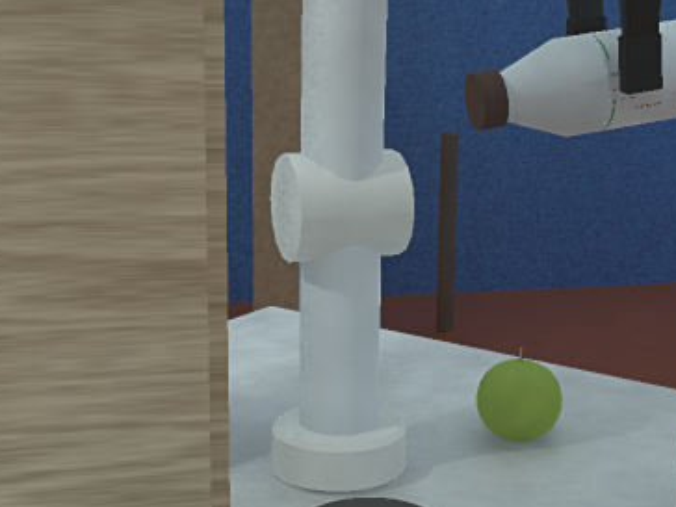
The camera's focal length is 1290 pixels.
**Question:** From the surface at [110, 303], how far is the surface at [186, 340]? Tell me briefly.
**Answer:** The distance is about 1.1 in.

**Question:** From the surface at [517, 69], how far is the surface at [649, 12]? Tell me briefly.
**Answer:** The distance is about 2.8 in.

**Question:** From the surface at [361, 476], how far is the surface at [246, 355]? Tell me briefly.
**Answer:** The distance is about 12.4 in.

**Question:** Which is the far one, the surface at [10, 257] or the surface at [361, 476]? Tell me briefly.
**Answer:** Probably the surface at [361, 476].

**Question:** Work out how far the surface at [649, 12] is from the camera's viewpoint. Tell me briefly.
**Answer:** The camera is 24.9 in from the surface at [649, 12].

**Question:** Need to know if the surface at [517, 69] is further from the camera than the surface at [110, 303].
**Answer:** Yes.

**Question:** Which has the larger depth value, the surface at [186, 340] or the surface at [246, 355]? Tell me briefly.
**Answer:** It would be the surface at [246, 355].

